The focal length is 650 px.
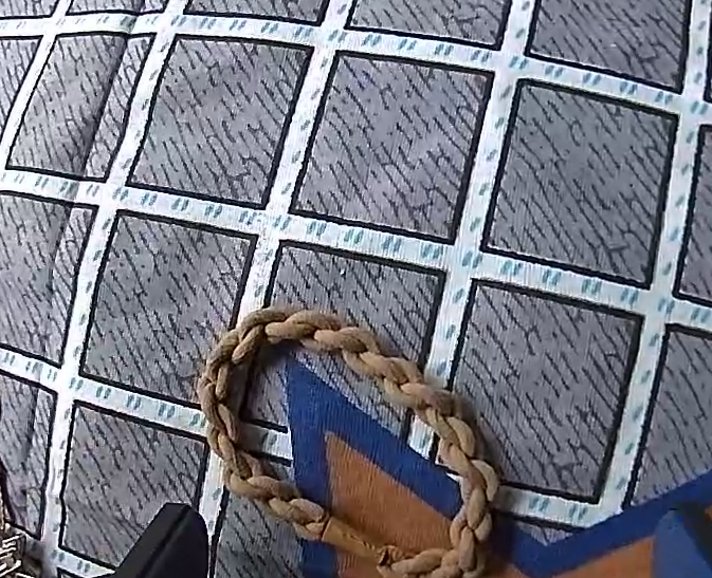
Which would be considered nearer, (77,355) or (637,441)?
(637,441)

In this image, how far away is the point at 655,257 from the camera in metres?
0.12

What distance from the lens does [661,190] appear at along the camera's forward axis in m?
0.12

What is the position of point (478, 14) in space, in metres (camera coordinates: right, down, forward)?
(0.025, -0.059, 0.129)

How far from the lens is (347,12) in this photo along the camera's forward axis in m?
0.14

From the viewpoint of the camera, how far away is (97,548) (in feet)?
0.44

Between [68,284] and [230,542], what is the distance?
0.222ft

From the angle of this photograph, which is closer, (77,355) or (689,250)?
(689,250)

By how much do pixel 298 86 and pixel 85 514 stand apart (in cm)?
10.7

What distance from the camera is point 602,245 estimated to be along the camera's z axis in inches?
4.69

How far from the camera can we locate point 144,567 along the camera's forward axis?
3.60 inches

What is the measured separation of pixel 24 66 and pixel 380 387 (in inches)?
4.97

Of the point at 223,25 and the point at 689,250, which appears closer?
the point at 689,250

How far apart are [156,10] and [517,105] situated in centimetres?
8.9

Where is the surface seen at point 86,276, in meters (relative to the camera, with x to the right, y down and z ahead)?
(-0.061, -0.004, 0.138)

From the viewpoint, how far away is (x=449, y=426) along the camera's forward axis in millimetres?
115

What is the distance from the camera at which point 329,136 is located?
13.2 centimetres

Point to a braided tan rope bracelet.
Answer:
[345,450]
